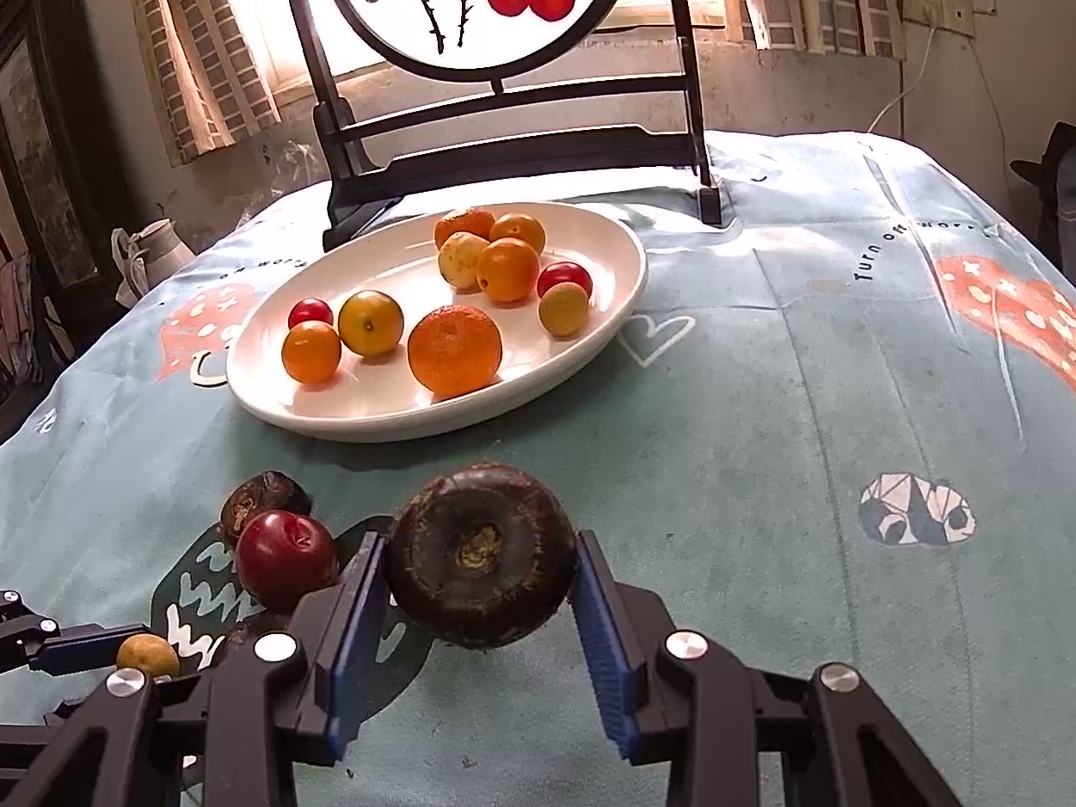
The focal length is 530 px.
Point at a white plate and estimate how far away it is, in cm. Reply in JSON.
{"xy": [372, 400], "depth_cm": 27.2}
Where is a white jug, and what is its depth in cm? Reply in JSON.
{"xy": [148, 256], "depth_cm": 90.6}
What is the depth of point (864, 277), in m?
0.250
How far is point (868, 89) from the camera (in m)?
0.691
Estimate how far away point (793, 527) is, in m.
0.158
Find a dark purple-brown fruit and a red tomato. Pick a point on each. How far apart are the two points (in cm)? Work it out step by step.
Dark purple-brown fruit: pixel (482, 548), depth ≈ 10.9 cm
Red tomato: pixel (564, 272), depth ≈ 28.2 cm
Difference in the image plane ≈ 11.5 cm
Depth difference = 28.2 - 10.9 = 17.3 cm
Straight-line distance = sqrt(difference in the image plane^2 + depth difference^2) = sqrt(11.5^2 + 17.3^2) = 20.8 cm
